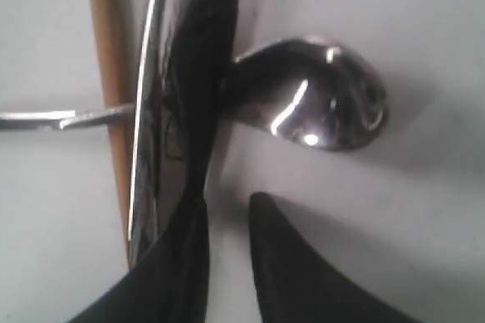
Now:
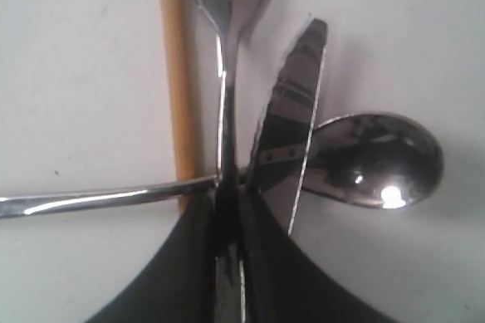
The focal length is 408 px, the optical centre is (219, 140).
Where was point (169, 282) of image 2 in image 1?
on the gripper
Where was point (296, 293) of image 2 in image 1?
on the gripper
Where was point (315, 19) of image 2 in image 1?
out of view
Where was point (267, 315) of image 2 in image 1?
on the gripper
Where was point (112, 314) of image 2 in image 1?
on the gripper
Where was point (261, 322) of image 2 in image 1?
on the gripper
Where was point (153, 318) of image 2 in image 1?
on the gripper
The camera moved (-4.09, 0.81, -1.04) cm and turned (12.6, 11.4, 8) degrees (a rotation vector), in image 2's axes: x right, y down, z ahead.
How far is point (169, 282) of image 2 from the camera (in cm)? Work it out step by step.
Same point in image 1: it moves with the camera, so can't triangulate
Depth ≈ 8.4 cm
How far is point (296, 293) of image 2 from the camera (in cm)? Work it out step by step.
Same point in image 1: it moves with the camera, so can't triangulate
Depth ≈ 7.3 cm
